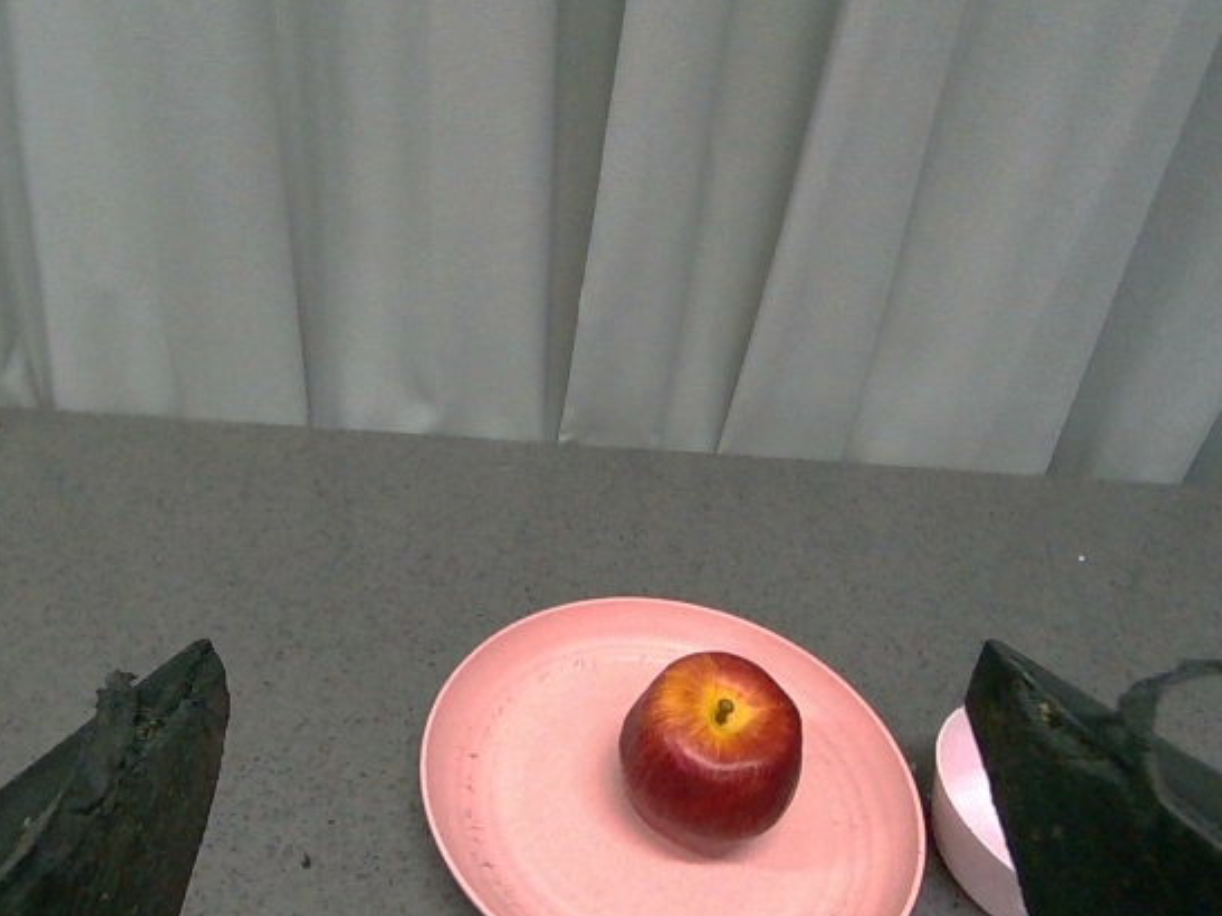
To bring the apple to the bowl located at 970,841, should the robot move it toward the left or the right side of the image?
right

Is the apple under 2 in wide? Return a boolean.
false

